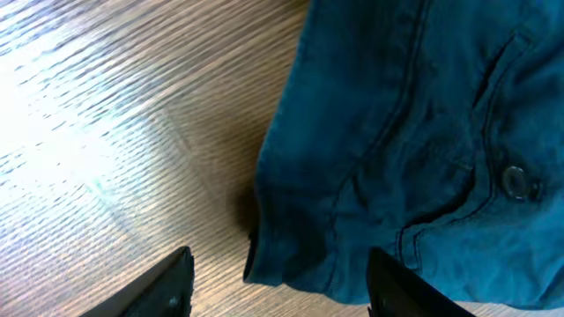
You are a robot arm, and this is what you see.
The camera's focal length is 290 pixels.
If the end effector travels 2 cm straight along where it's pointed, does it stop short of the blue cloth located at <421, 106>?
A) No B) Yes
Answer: B) Yes
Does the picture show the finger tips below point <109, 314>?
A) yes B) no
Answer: B) no
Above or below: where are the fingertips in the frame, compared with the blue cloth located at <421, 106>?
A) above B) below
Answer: B) below
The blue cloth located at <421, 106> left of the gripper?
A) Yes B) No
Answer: B) No
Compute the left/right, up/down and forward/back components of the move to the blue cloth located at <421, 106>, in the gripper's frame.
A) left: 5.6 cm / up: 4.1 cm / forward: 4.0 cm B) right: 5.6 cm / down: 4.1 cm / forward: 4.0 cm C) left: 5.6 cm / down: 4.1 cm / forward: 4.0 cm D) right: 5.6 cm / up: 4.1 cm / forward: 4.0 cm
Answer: D) right: 5.6 cm / up: 4.1 cm / forward: 4.0 cm
